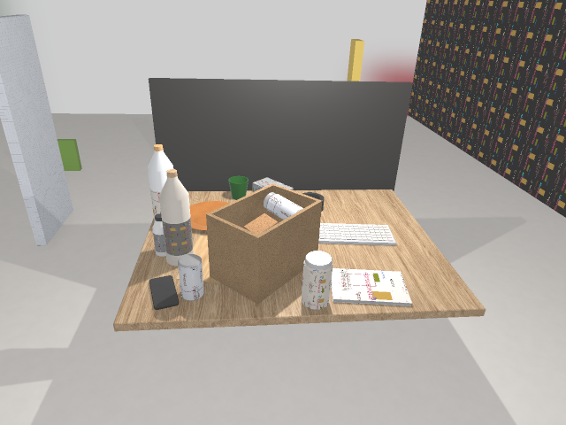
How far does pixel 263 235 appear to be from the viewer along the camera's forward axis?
1099 mm

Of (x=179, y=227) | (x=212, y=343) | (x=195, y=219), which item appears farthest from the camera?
(x=212, y=343)

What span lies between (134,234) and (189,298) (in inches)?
70.71

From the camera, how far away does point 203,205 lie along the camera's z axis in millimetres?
1698

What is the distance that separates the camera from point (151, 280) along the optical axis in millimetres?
1256

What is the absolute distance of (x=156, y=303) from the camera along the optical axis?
116.4 centimetres

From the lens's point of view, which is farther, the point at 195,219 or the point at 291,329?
the point at 291,329

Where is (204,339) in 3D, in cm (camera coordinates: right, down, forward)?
(-37.3, 60.5, 198.0)

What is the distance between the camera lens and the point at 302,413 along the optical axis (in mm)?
1644

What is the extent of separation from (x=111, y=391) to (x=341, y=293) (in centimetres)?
111.7

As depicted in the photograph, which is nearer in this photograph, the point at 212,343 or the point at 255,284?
the point at 255,284

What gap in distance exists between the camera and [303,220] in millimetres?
1241

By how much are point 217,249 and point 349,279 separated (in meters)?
0.418

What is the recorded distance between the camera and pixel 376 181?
6.266 ft

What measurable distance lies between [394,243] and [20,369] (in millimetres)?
1660

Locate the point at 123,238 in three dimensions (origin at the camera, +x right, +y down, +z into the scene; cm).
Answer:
(-106.2, 17.4, 276.0)

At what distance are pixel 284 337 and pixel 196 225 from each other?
787 mm

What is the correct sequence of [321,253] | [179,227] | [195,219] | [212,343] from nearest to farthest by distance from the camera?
[321,253] < [179,227] < [195,219] < [212,343]

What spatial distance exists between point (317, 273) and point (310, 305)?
115 millimetres

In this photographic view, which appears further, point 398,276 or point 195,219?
point 195,219

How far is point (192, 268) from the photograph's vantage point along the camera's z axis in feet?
3.729

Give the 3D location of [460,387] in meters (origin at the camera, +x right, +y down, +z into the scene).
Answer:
(0.761, 0.750, 1.782)

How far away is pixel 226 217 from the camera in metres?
1.250
